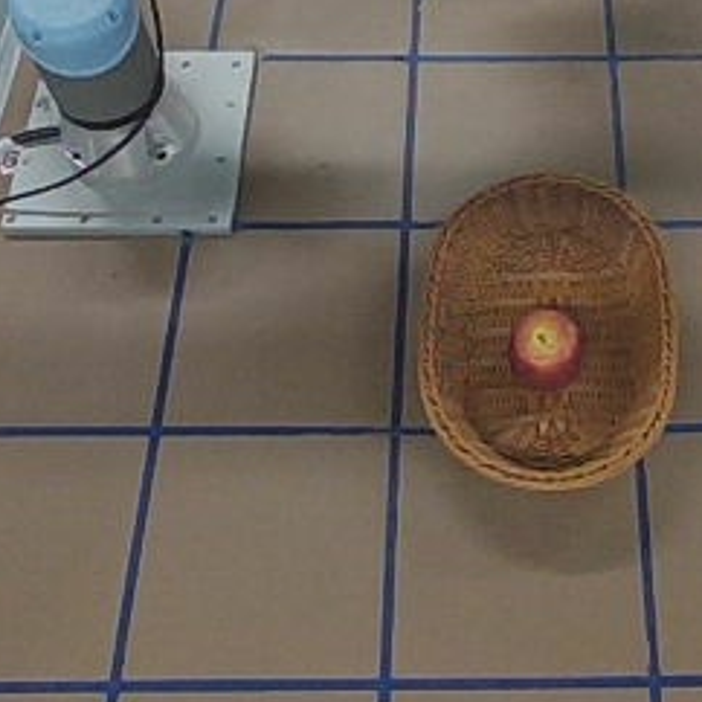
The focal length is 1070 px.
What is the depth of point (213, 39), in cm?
131.9
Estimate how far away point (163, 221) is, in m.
1.179
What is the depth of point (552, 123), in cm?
125.2
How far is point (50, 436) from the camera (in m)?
1.061
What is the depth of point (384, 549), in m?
1.005
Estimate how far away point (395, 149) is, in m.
1.234
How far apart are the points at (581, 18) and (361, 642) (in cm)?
78.1
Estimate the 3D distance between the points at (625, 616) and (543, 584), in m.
0.079
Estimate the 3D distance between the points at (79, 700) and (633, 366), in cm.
59.1
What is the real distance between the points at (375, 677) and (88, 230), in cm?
57.9
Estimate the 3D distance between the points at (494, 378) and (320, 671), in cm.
31.7
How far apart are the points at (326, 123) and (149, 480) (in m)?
0.456
